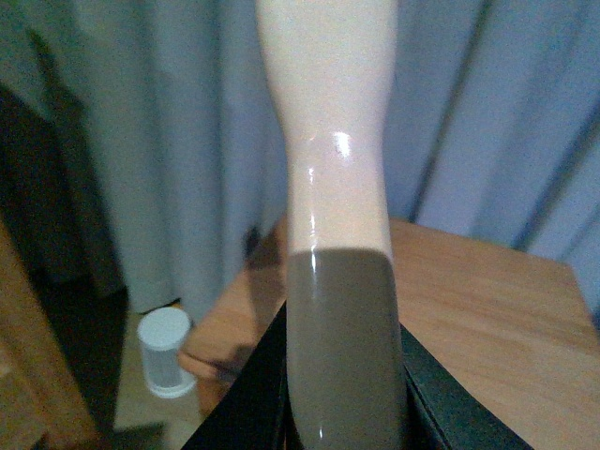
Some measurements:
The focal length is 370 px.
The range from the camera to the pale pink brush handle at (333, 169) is 8.2 cm.
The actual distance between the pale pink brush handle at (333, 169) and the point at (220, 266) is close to 84.7 cm.
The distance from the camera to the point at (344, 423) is 6.5 cm.
